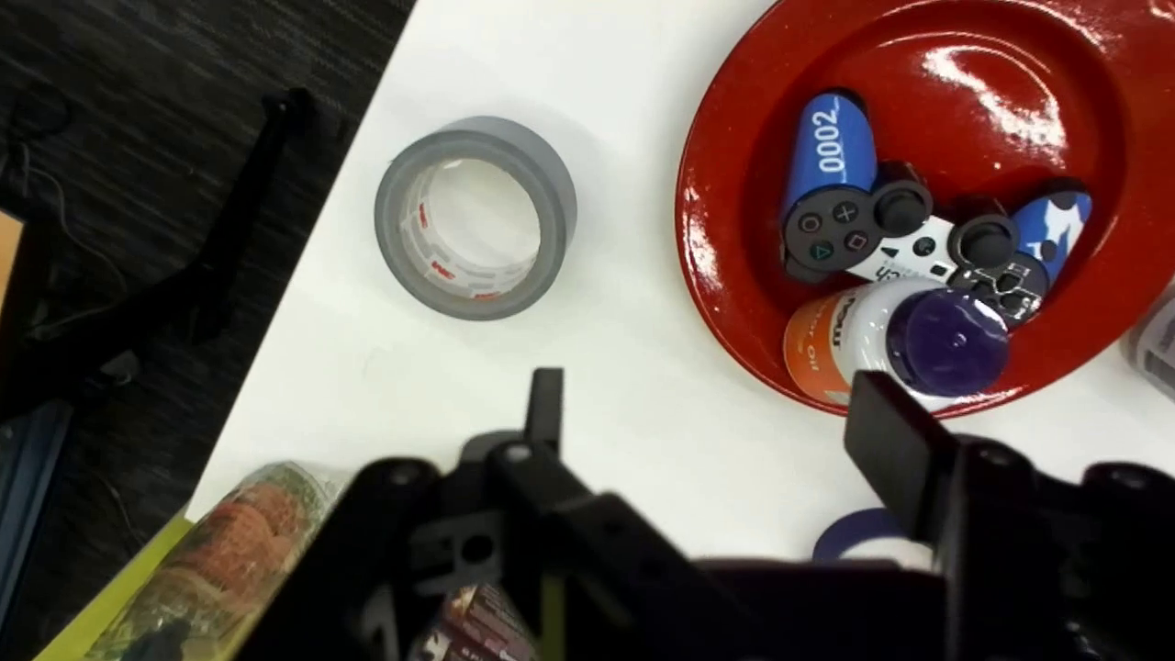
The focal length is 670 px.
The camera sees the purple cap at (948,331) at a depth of 274 millimeters.
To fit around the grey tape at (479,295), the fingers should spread 110 millimeters.
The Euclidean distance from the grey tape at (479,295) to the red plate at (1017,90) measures 295 millimeters.
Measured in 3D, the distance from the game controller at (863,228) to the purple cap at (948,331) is 75 millimeters.
